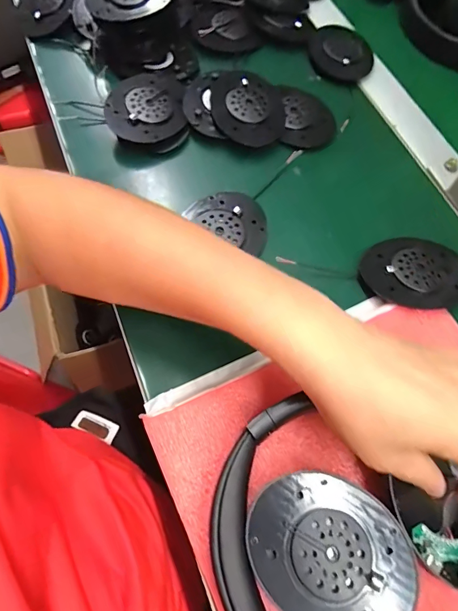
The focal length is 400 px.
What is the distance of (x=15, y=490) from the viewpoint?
0.22 m

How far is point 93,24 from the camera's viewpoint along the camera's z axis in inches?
14.97

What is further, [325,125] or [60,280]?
[325,125]

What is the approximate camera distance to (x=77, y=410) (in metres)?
0.48

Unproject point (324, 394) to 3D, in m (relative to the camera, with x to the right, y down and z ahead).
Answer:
(0.046, 0.043, 0.191)

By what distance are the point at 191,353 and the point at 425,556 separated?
0.18m

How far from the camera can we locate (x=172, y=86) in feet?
1.23

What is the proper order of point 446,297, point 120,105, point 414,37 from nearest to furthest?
point 446,297 → point 120,105 → point 414,37

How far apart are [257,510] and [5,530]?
0.13m

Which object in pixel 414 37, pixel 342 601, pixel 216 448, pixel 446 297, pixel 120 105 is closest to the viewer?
pixel 342 601

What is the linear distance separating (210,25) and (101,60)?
0.382ft

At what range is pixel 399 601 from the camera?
0.20m

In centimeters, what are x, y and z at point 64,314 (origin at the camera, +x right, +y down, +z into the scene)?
(-36.8, 2.1, 88.7)

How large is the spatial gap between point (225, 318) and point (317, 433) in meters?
0.12

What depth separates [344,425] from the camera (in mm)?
195

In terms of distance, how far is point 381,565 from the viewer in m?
0.21

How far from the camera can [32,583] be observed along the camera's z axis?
0.704ft

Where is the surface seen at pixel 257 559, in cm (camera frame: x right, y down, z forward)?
(1.5, 13.4, 20.9)

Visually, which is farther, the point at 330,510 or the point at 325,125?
the point at 325,125

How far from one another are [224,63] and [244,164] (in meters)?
0.13

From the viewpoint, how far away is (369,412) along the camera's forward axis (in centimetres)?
18.7

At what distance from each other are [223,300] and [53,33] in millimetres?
377
